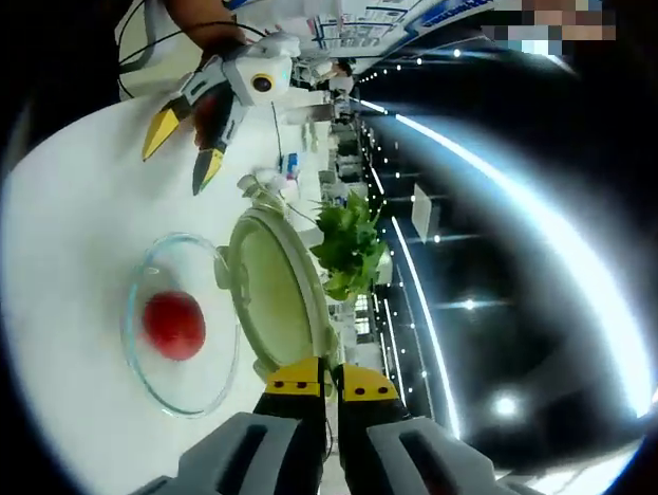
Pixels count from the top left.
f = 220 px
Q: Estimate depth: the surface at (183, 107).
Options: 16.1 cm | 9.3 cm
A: 16.1 cm
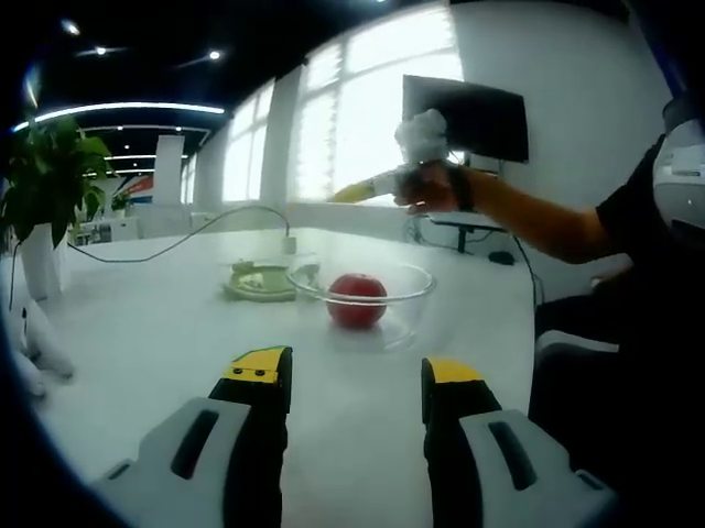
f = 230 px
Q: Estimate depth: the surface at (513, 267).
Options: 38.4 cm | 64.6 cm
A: 64.6 cm
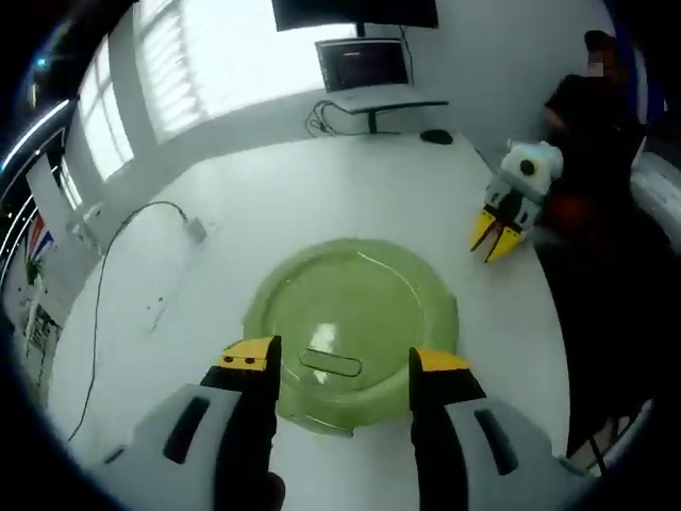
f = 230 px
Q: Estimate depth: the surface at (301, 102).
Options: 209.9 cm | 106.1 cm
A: 106.1 cm
